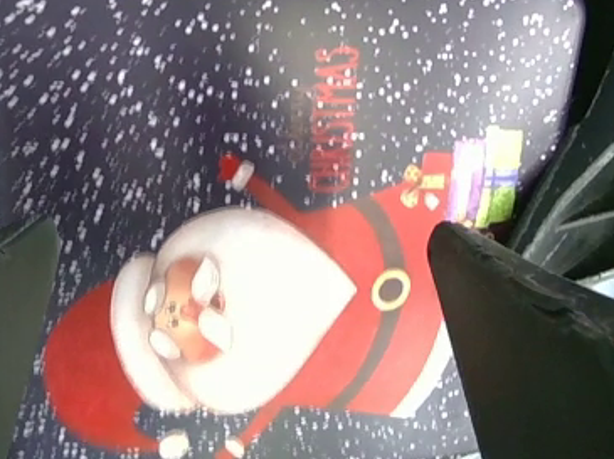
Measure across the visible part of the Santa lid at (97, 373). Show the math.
Physical span ≈ 3.0 cm
Edges: (48, 387), (156, 357)
Apparent span = √((156 − 48)² + (387 − 357)²) = 112 px
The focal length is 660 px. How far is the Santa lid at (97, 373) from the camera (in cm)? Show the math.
Distance from the camera = focal length × physical span / apparent span = 660 × 3.0 / 112 = 17.7 cm
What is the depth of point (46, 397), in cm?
17.8
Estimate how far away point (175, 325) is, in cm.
18.0
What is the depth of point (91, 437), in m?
0.184
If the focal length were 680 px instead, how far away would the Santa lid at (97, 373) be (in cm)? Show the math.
Distance from the camera = focal length × physical span / apparent span = 680 × 3.0 / 112 = 18.2 cm
